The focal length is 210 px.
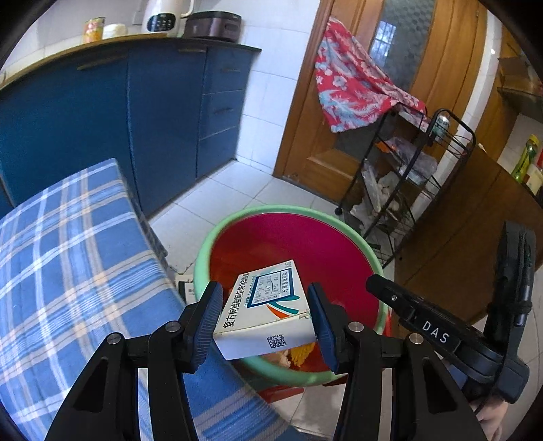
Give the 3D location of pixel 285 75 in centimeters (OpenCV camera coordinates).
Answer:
(10.3, -85.6, 91.1)

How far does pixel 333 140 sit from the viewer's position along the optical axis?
1049 millimetres

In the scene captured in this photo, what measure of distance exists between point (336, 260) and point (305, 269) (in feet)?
0.216

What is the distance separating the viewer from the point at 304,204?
122.5 centimetres

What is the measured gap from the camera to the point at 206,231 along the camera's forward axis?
0.937 meters

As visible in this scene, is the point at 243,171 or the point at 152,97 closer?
the point at 152,97

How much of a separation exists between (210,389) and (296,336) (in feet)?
0.302

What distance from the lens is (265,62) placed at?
0.893 m

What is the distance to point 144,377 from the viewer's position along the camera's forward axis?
110 millimetres

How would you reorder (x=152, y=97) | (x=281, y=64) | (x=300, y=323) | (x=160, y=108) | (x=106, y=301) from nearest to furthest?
(x=300, y=323), (x=106, y=301), (x=152, y=97), (x=160, y=108), (x=281, y=64)

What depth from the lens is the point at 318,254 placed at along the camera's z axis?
35.1 cm

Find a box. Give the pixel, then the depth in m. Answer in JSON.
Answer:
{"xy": [265, 312], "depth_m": 0.097}

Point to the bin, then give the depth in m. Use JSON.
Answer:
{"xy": [357, 239], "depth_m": 0.300}

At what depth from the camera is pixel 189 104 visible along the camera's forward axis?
73.6 centimetres

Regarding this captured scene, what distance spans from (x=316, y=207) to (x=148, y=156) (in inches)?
37.45

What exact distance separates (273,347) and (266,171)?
1358 mm

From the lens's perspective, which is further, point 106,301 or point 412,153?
point 412,153

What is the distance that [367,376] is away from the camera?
0.047 meters

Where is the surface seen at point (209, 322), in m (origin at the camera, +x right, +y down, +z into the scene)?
(-0.026, 0.042, 0.088)
